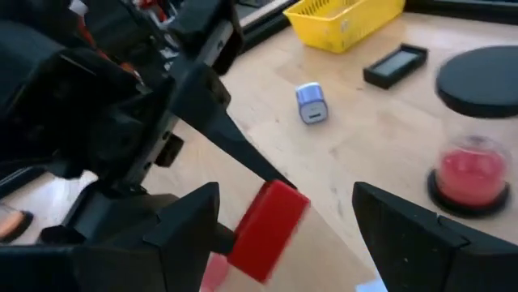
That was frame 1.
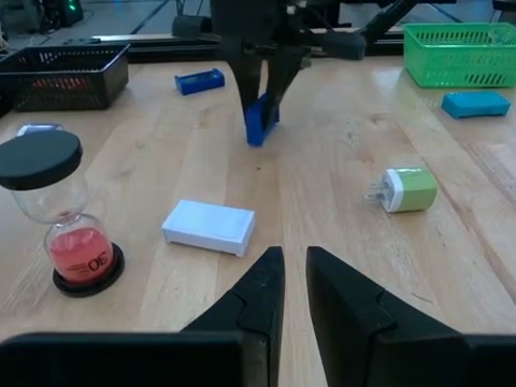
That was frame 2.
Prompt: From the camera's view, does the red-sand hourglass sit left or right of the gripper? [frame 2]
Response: Left.

